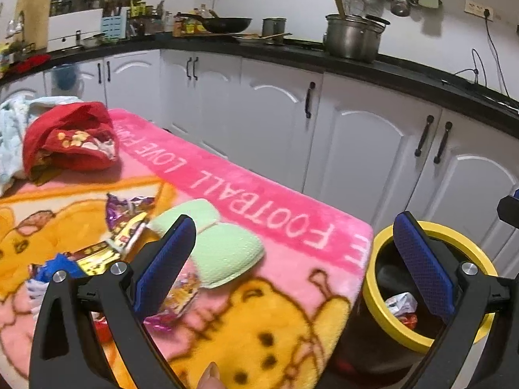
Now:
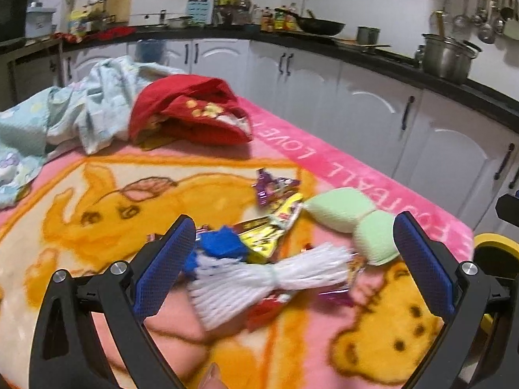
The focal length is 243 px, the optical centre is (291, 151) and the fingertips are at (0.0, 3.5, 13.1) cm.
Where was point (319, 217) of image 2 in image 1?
[160, 236]
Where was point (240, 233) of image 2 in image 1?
[80, 259]
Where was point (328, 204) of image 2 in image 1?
[166, 221]
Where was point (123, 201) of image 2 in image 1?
[17, 237]
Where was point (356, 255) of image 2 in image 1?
[190, 277]
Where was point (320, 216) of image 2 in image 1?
[160, 235]
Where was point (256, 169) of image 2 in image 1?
[113, 192]
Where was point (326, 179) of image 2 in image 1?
[187, 191]
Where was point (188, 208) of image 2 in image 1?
[59, 238]
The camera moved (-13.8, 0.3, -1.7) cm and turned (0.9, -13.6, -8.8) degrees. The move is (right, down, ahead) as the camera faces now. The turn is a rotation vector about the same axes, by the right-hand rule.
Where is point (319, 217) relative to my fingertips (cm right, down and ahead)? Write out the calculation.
In image 1: (160, 236)
Lens distortion: too large to triangulate
Depth by eye ≈ 28.8 cm
Right of the camera ≈ 3.5 cm
Down from the camera ≈ 8.0 cm
From the fingertips = (right, down, depth) - fingertips = (3.5, 8.0, 28.8) - (0.0, 3.5, 13.1) = (3.5, 4.5, 15.7) cm
If I closed now, would that point be between the fingertips? no
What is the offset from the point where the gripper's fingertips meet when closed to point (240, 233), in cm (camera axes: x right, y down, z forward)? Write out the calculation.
In image 1: (80, 259)
Lens distortion: too large to triangulate
Depth by eye ≈ 22.3 cm
Right of the camera ≈ -4.9 cm
Down from the camera ≈ 8.0 cm
From the fingertips = (right, down, depth) - fingertips = (-4.9, 8.0, 22.3) - (0.0, 3.5, 13.1) = (-4.9, 4.5, 9.2) cm
If I closed now, would that point be between the fingertips? no
